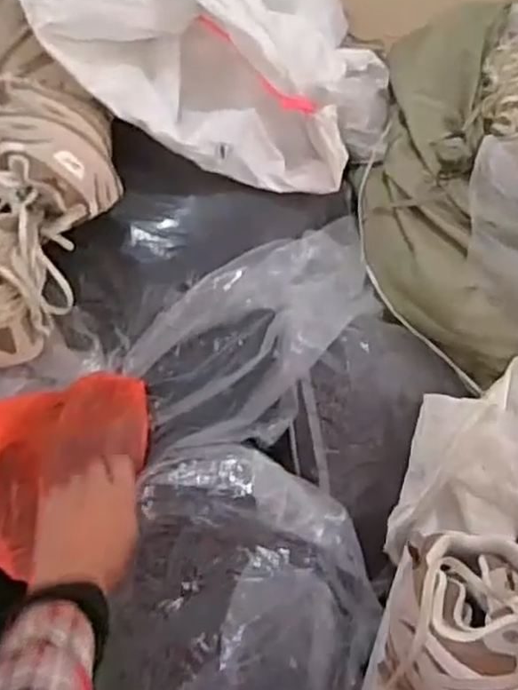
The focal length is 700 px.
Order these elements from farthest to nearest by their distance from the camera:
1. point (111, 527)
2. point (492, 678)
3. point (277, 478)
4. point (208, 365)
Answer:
point (208, 365)
point (277, 478)
point (111, 527)
point (492, 678)

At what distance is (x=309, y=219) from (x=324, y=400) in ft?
0.979

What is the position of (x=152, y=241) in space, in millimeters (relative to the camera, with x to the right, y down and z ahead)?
(-137, -139, 954)

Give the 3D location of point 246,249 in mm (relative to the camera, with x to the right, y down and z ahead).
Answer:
(-14, -133, 971)

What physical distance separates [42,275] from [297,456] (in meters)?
0.377

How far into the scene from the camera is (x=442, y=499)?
78.1 centimetres

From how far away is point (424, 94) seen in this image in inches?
39.58

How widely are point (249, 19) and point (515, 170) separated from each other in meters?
0.407

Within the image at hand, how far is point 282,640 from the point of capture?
2.258 feet

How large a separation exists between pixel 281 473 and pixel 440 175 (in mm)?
480

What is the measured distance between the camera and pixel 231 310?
946mm

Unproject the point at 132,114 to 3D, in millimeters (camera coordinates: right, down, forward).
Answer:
(-160, -301, 929)

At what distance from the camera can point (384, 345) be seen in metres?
0.885

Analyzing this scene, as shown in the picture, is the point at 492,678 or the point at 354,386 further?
the point at 354,386

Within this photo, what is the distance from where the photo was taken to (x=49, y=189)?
0.835 m

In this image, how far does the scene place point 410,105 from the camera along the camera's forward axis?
101.6 cm

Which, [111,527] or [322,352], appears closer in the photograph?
[111,527]

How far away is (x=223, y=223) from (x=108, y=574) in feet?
1.679

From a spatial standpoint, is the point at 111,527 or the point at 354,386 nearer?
the point at 111,527

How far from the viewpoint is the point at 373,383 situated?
0.847 meters

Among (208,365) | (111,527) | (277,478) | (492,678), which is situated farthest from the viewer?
(208,365)

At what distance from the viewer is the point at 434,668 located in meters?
0.509

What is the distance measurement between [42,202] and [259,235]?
282mm
